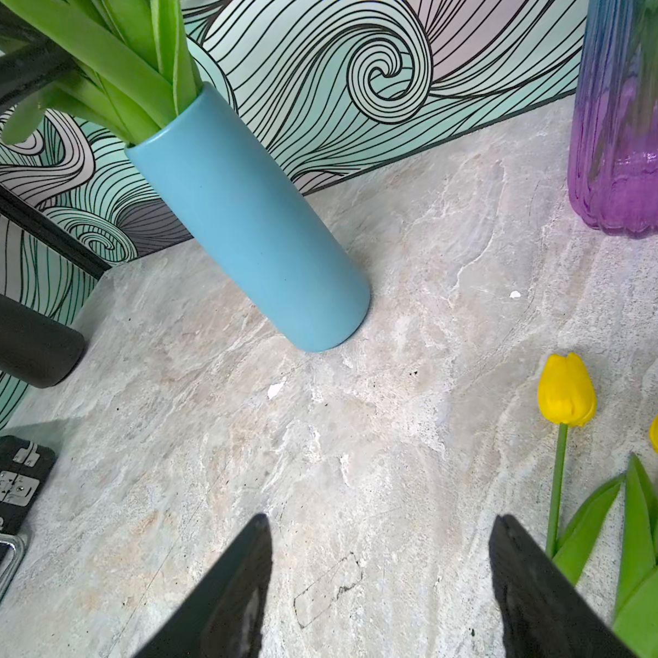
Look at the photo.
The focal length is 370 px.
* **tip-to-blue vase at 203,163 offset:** 11.5 centimeters left, 6.9 centimeters up, 19.7 centimeters forward
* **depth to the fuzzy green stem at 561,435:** 23.3 centimeters
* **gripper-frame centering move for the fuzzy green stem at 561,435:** 11.6 centimeters right, 7.4 centimeters down
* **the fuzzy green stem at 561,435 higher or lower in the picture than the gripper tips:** higher
